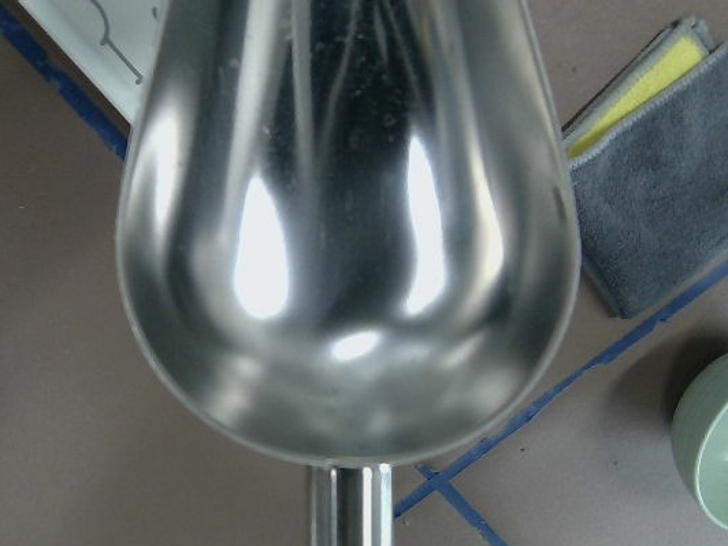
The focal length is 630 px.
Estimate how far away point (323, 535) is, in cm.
11.1
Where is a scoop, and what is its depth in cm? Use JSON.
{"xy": [349, 236], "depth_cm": 10.6}
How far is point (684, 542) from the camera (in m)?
0.48
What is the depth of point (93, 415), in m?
0.38
